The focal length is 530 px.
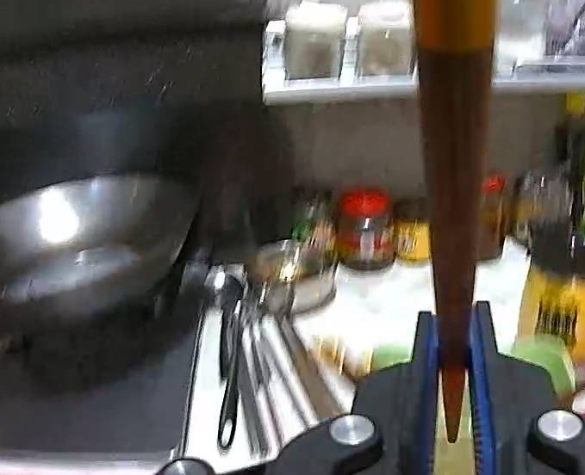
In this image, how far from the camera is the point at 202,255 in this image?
32.60 inches

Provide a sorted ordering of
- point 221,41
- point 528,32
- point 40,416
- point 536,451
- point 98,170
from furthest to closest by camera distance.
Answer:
point 98,170 → point 221,41 → point 528,32 → point 40,416 → point 536,451

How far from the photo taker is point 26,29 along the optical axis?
2.190 ft

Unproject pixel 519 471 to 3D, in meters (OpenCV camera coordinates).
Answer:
(0.031, 0.035, 0.067)

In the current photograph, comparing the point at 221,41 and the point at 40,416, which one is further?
the point at 221,41

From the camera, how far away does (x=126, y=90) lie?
73.0 centimetres

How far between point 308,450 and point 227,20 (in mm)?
692

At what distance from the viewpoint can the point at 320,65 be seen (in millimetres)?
644

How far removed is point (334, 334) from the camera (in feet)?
2.117

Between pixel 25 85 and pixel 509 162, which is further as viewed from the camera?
pixel 509 162

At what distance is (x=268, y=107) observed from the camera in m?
0.749

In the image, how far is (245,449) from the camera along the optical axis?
476mm

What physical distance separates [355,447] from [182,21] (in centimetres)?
69.9

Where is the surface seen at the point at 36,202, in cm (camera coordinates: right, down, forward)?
(-38.6, -4.3, 72.4)

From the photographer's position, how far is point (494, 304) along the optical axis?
657 mm

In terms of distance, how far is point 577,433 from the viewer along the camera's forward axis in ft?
0.222

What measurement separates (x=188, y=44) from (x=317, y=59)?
19.9cm

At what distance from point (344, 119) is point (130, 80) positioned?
323 millimetres

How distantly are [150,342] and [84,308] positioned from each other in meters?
0.146

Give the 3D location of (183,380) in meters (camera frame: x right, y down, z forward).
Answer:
(-0.127, 0.156, 0.570)

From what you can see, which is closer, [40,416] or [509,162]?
[40,416]

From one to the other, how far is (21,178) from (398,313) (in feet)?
2.006

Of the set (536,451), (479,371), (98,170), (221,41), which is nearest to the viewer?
(536,451)
